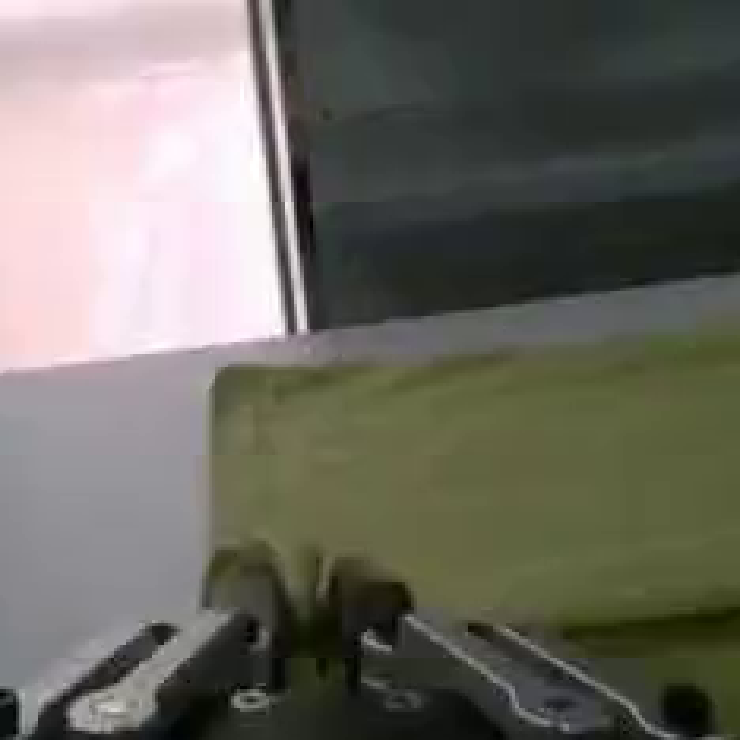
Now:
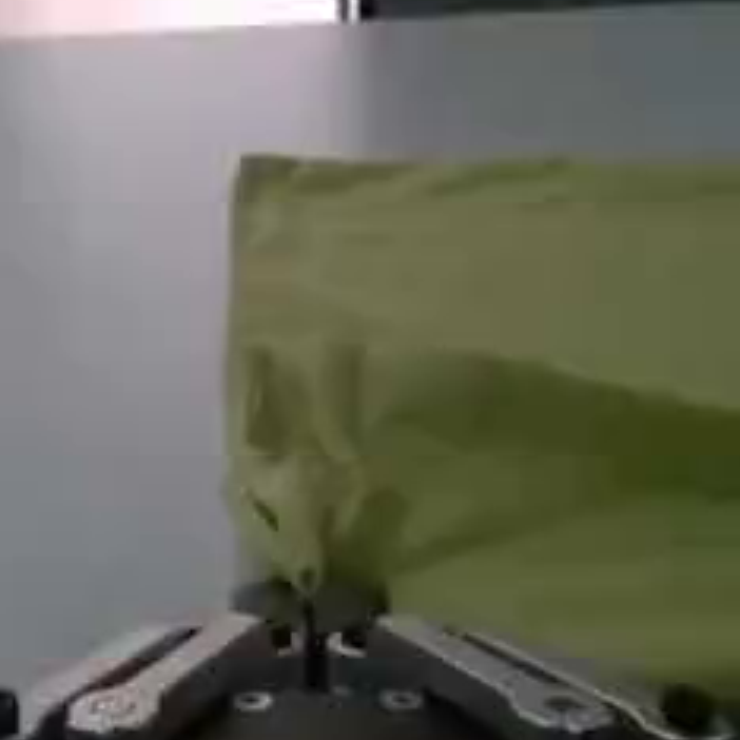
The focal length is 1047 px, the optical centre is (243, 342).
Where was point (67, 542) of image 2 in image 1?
out of view
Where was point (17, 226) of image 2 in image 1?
out of view
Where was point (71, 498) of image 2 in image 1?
out of view
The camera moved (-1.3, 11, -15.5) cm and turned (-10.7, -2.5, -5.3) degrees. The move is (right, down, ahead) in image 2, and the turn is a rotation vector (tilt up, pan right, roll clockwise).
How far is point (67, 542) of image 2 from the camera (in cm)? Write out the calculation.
Match in image 1: out of view, so can't triangulate
Depth ≈ 26.4 cm
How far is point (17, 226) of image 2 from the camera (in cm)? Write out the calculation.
Match in image 1: out of view, so can't triangulate
Depth ≈ 43.2 cm
